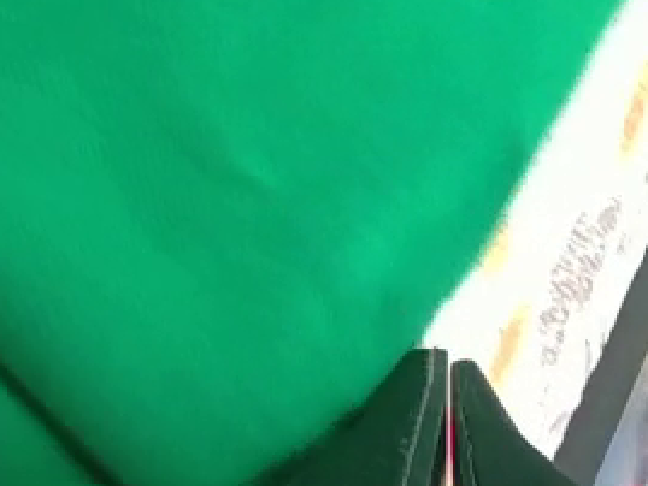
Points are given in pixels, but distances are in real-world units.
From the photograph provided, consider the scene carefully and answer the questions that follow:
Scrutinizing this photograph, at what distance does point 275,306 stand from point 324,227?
0.012 metres

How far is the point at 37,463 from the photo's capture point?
94mm

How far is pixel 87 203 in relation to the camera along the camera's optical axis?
0.303ft

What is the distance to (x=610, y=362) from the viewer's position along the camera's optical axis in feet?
1.360

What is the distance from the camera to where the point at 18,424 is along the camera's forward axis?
9.1 centimetres

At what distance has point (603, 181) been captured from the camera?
288mm

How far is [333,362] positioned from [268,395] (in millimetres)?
11

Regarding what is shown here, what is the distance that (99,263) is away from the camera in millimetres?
94

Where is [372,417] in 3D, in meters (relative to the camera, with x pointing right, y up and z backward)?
(0.006, -0.021, -0.113)

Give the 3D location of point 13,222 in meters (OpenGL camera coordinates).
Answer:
(-0.026, 0.002, -0.086)

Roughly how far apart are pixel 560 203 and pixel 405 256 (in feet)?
0.426

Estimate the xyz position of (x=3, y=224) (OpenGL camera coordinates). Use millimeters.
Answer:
(-27, 1, -85)

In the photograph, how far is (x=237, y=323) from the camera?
10.8 centimetres

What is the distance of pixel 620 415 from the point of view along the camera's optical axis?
0.488 m

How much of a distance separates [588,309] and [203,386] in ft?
0.800

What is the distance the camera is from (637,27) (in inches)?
10.61

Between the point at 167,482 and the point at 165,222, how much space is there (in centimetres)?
2.8
